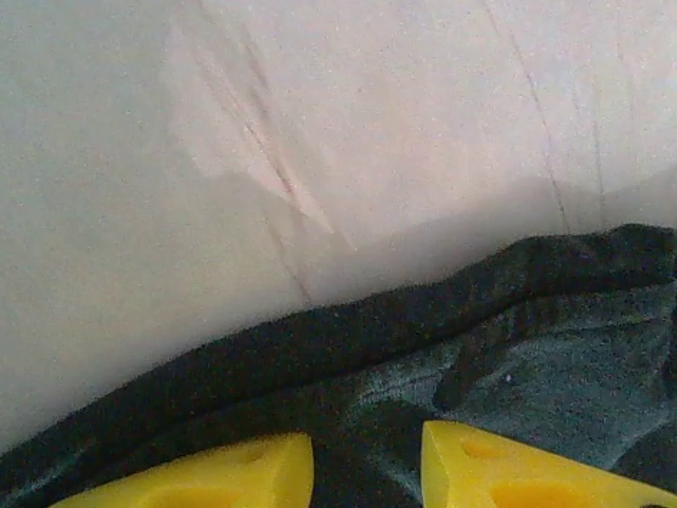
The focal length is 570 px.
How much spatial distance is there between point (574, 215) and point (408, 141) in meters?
0.04

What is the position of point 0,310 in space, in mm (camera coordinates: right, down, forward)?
(-38, 6, 64)

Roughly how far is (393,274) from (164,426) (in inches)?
1.53

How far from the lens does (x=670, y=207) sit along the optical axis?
0.11 m

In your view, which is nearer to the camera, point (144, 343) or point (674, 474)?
point (144, 343)

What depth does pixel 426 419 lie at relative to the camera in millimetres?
88

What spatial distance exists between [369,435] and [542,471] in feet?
0.08

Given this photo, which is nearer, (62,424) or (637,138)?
(62,424)

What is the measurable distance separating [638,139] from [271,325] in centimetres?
7.5

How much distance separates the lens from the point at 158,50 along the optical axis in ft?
0.20

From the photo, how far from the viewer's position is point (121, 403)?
73 millimetres

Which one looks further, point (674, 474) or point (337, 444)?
point (674, 474)

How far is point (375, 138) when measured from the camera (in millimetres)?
77

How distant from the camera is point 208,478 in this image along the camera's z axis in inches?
2.83

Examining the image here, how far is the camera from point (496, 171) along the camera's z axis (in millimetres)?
89

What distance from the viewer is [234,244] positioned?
0.07 meters

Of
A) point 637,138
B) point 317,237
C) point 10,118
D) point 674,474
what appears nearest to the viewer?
point 10,118

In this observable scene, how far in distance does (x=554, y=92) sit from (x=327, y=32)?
4.1cm

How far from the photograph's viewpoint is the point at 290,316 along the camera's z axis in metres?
0.08

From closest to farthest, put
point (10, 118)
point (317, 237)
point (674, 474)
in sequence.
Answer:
point (10, 118) → point (317, 237) → point (674, 474)

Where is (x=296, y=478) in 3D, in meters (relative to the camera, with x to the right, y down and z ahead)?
(-0.006, 0.033, 0.083)

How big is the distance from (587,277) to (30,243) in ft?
0.27

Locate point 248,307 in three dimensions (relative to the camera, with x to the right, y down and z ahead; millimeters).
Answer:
(-12, 7, 78)
